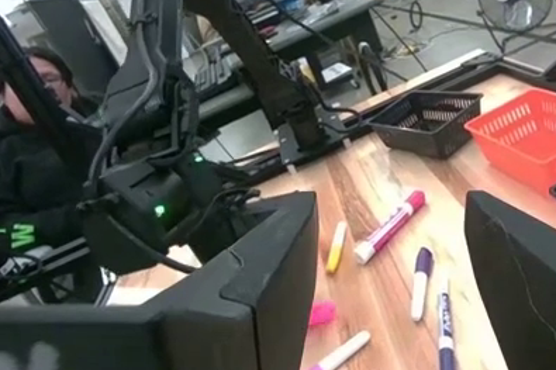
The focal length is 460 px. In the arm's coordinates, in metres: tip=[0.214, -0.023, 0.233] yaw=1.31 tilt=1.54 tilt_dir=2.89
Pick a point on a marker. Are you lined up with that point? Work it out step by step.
Marker: pixel (369, 246)
Going straight down, the gripper lands: below the image
Offset right in the image ≈ -0.069 m
Offset up in the image ≈ 0.325 m
Image right, in the arm's axes = (cos(yaw), sin(yaw)) = (cos(1.31), sin(1.31)) = (0.258, 0.966)
Image up, in the arm's axes = (-sin(yaw), cos(yaw)) = (-0.966, 0.258)
Move = offset right * image right + offset up * image up = -0.069 * (0.258, 0.966) + 0.325 * (-0.966, 0.258) = (-0.332, 0.017) m
New position = tip + move = (0.214, -0.023) + (-0.332, 0.017) = (-0.118, -0.006) m
Length of the move = sqrt((-0.332)^2 + 0.017^2) = 0.332 m
Lined up (within 0.02 m)? 0.332 >= 0.02, so no
